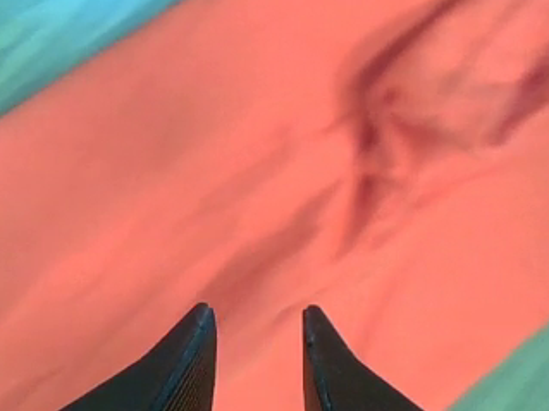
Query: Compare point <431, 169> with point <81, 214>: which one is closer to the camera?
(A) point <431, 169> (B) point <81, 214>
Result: (B)
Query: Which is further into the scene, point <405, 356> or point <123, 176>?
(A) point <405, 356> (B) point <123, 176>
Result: (A)
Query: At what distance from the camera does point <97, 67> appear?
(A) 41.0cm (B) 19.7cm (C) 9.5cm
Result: (B)
